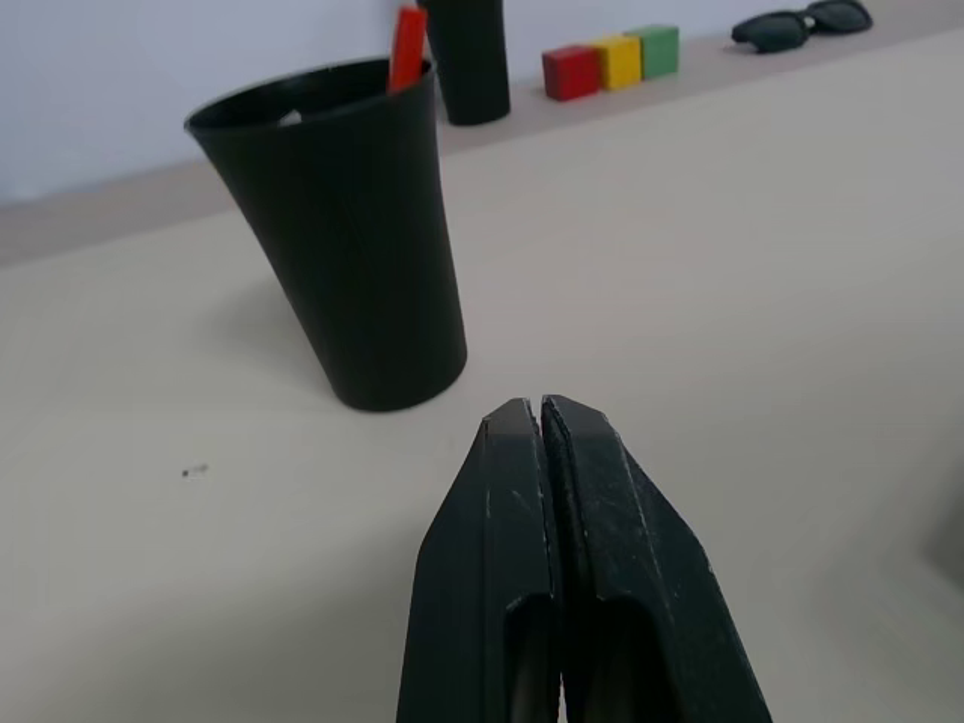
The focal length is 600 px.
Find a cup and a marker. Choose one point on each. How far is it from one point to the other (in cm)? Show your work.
Cup: at (326, 158), depth ≈ 17.2 cm
Marker: at (407, 26), depth ≈ 19.8 cm
Difference in the image plane ≈ 5.8 cm
Depth difference = 19.8 − 17.2 = 2.6 cm
Distance = √(difference in the image plane² + depth difference²) = √(5.8² + 2.6²) = 6.4 cm
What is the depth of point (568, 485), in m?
0.07
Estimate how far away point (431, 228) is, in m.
0.20
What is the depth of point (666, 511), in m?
0.07
